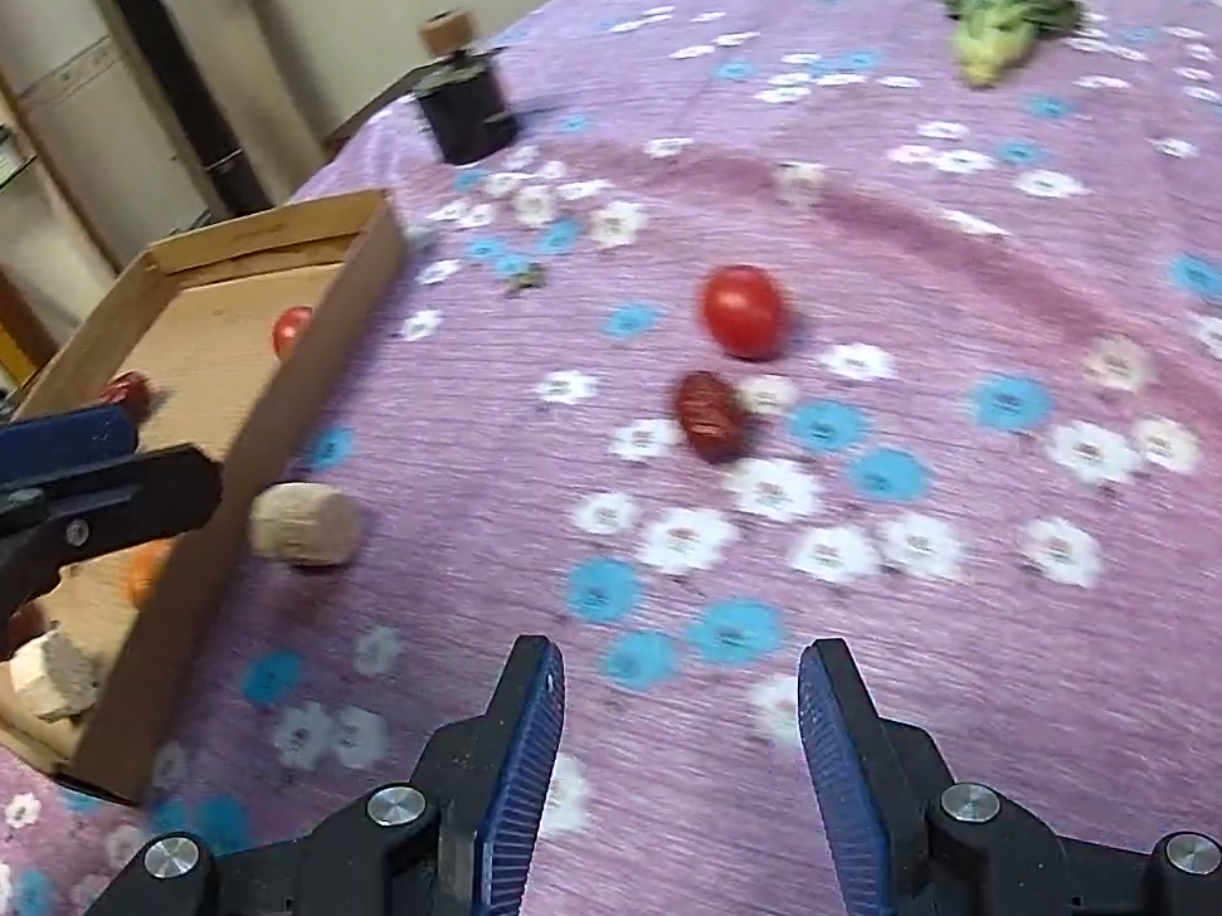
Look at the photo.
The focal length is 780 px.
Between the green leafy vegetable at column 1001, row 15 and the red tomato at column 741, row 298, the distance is 0.29 m.
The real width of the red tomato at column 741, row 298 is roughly 0.03 m.
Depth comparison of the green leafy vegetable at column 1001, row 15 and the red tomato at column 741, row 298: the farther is the green leafy vegetable.
